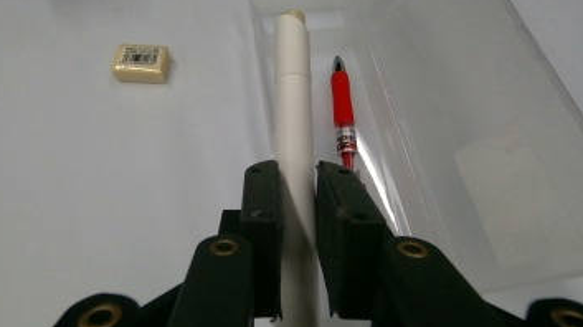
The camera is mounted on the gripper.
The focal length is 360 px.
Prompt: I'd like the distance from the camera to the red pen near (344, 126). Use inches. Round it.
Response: That's 8 in.

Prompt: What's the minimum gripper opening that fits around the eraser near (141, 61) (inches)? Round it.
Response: My estimate is 1 in.

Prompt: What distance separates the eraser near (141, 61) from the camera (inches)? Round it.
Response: That's 9 in.

